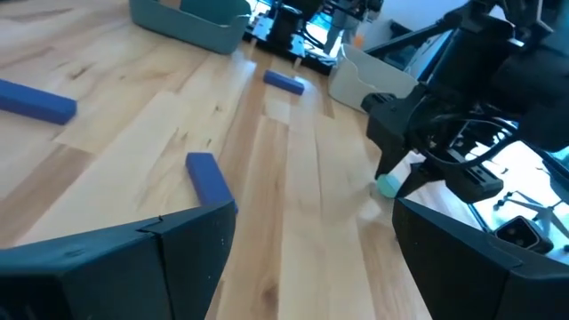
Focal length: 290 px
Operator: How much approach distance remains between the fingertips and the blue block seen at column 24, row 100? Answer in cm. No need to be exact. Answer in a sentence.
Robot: Moving straight along its axis, the tool tip reaches the level of the blue block seen at column 24, row 100 after 15 centimeters.
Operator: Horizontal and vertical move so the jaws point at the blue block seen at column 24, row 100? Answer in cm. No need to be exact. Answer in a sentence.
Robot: The gripper is lined up with the blue block seen at column 24, row 100 once it moves 24 centimeters left and 2 centimeters up.
